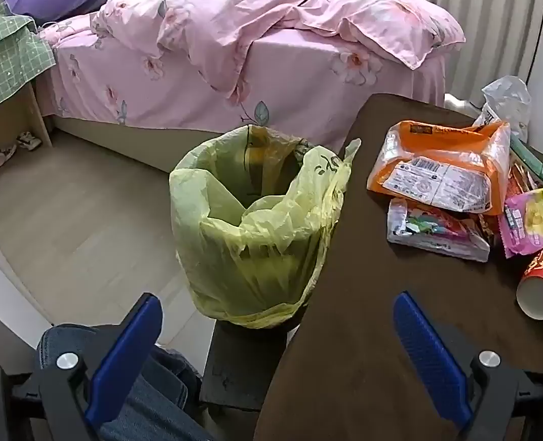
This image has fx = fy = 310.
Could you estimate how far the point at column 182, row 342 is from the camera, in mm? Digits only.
722

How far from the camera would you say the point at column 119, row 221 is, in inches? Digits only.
39.3

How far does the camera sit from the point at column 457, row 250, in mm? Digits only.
260

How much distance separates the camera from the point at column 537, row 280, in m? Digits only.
0.209

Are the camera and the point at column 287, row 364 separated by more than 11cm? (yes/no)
yes

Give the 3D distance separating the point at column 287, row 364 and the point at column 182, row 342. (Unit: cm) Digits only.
61.0

